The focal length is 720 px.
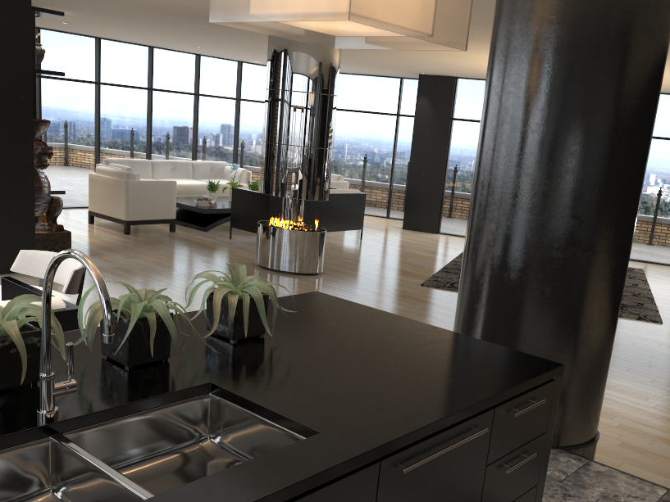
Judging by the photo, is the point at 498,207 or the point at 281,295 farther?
the point at 281,295

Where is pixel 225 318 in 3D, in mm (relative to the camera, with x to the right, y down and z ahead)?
(-359, 224, 2379)

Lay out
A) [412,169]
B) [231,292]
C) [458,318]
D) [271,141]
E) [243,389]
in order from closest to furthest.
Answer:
1. [243,389]
2. [231,292]
3. [458,318]
4. [271,141]
5. [412,169]

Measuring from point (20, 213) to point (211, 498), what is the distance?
6768 millimetres

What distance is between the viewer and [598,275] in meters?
3.61

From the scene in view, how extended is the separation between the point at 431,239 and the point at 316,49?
16.5ft

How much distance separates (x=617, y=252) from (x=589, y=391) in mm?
756

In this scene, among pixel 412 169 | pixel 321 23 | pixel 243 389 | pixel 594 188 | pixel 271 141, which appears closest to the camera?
pixel 243 389

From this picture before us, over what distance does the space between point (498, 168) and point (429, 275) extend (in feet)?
18.7

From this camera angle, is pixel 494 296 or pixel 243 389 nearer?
pixel 243 389

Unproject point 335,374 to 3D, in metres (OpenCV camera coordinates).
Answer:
(0.00, 0.37, 2.14)

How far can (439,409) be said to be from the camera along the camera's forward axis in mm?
1934

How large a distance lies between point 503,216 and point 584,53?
32.9 inches

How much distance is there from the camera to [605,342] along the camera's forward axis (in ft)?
12.3

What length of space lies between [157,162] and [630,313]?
329 inches

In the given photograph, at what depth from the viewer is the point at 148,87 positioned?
1293 centimetres

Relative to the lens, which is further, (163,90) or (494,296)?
(163,90)

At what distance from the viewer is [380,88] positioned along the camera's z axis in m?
14.4

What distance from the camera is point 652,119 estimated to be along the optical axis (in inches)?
141

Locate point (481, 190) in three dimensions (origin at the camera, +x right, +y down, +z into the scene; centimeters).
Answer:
(75, -31, 368)

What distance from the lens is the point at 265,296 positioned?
2427 millimetres

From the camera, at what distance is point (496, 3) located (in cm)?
362

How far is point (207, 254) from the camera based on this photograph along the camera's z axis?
30.7 feet
